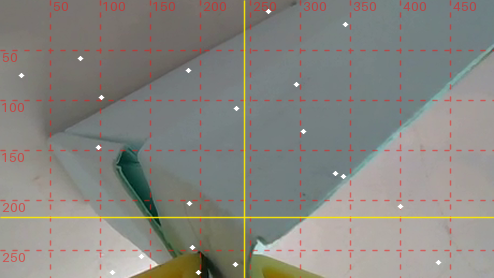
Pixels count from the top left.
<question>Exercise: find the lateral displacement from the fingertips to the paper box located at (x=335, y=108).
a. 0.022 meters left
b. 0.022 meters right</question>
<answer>b. 0.022 meters right</answer>
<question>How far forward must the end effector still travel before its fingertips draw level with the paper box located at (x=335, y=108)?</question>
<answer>0.007 meters</answer>
